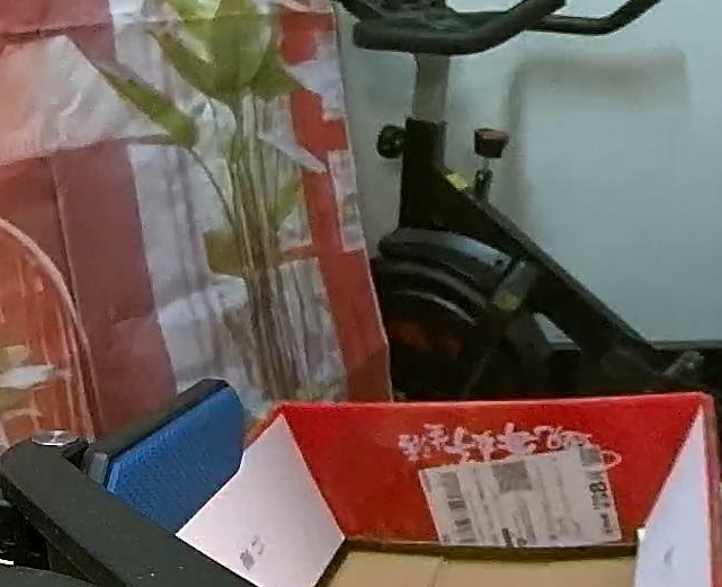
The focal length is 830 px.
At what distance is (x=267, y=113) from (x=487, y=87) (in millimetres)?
565

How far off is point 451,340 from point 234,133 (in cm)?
49.6

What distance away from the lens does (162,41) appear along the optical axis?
0.952m

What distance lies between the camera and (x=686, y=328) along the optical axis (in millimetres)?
1403

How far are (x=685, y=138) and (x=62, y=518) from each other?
138.9 centimetres

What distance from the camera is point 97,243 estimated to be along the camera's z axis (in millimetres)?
904

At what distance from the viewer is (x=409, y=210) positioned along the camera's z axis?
134.3 centimetres

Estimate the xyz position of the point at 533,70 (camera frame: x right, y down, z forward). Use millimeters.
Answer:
(304, -398, 1447)

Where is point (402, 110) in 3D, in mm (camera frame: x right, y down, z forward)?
(67, -306, 1399)

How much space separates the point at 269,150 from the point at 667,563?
31.95 inches

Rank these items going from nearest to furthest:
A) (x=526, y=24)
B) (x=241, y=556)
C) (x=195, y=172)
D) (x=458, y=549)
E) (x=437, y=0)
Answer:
(x=241, y=556) → (x=458, y=549) → (x=526, y=24) → (x=195, y=172) → (x=437, y=0)

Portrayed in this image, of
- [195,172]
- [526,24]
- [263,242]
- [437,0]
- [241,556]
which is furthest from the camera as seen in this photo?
[437,0]

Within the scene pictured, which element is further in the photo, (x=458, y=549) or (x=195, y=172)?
(x=195, y=172)

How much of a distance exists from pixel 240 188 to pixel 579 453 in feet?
2.157

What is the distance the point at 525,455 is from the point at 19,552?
49.5 cm

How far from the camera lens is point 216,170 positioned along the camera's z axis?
1.039 meters

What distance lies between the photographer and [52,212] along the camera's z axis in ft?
2.808

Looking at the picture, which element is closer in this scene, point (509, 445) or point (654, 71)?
point (509, 445)

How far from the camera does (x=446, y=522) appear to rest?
59.0 centimetres

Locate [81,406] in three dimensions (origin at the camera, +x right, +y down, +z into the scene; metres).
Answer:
(-0.312, 0.129, 0.897)

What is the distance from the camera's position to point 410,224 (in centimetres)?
135.6

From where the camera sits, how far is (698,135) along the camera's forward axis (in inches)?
51.18
